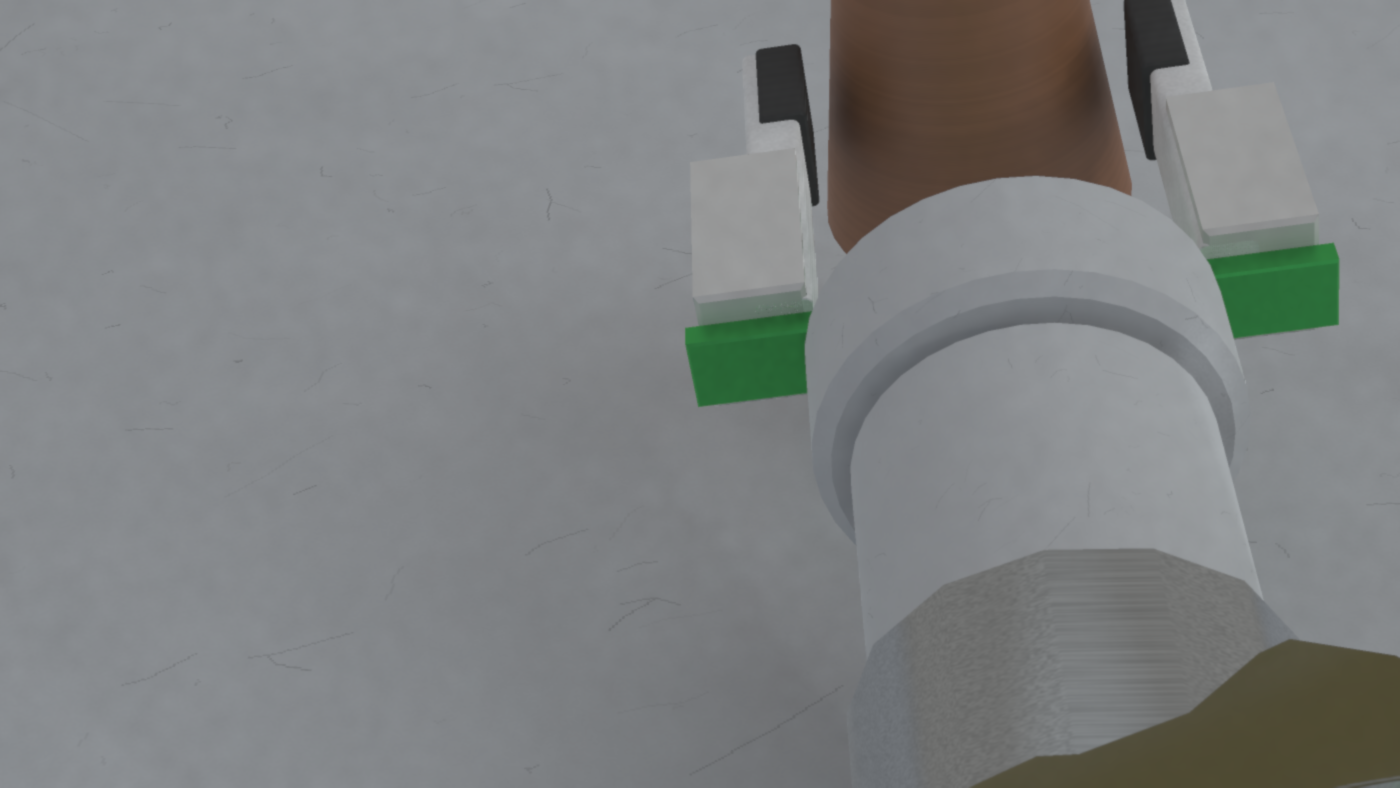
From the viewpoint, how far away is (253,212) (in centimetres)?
67.2

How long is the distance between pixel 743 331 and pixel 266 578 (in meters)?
0.125

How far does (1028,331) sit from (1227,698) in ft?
0.291

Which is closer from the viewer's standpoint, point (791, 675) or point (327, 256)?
point (791, 675)

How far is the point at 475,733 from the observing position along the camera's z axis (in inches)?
19.03

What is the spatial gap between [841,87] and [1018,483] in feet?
0.543

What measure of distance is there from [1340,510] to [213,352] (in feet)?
0.878

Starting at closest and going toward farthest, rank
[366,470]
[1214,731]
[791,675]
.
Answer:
[1214,731] → [791,675] → [366,470]

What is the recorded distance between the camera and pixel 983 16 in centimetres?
50.9

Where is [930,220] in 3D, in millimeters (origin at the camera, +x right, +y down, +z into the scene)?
(41, -31, 441)

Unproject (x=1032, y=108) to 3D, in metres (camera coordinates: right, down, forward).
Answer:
(0.069, -0.060, 0.522)

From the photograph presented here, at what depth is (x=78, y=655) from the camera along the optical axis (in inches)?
19.85

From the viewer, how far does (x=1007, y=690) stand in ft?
1.177

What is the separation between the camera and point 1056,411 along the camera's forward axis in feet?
1.328

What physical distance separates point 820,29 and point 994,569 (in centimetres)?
42.6

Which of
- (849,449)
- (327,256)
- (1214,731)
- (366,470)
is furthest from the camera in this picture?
(327,256)

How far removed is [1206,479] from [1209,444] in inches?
0.50

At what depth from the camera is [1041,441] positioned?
0.399 meters

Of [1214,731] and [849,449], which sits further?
[849,449]

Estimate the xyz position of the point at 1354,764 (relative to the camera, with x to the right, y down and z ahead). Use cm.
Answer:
(8.7, 4.9, 33.3)

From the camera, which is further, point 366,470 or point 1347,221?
point 1347,221

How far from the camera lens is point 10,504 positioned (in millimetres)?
551

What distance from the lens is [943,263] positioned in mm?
430
